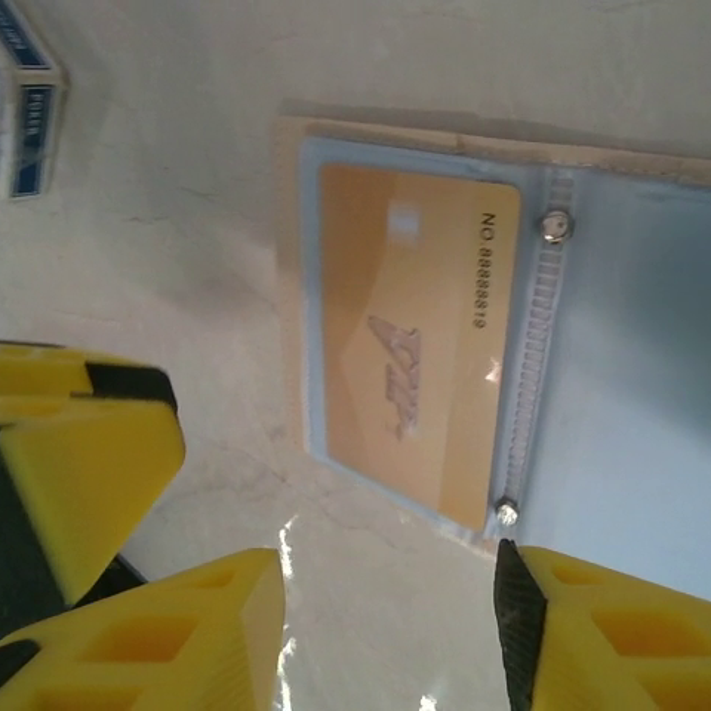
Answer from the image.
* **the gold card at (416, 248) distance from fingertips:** 7.2 centimeters
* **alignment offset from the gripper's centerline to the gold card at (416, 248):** right 0.6 centimeters, then up 3.6 centimeters
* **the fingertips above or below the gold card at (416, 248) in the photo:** below
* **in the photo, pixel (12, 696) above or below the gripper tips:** below
